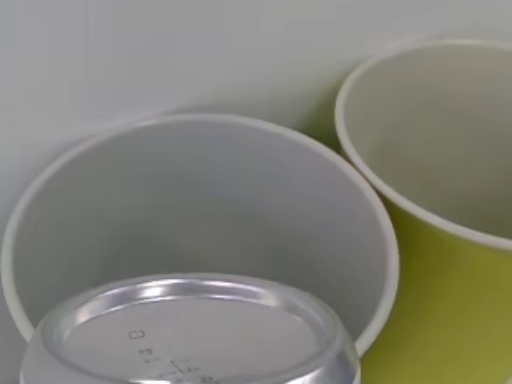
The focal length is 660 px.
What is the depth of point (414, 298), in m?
0.406
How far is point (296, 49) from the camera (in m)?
0.426
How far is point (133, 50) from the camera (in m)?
0.375
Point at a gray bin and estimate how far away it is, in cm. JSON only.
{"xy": [205, 211], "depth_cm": 45.2}
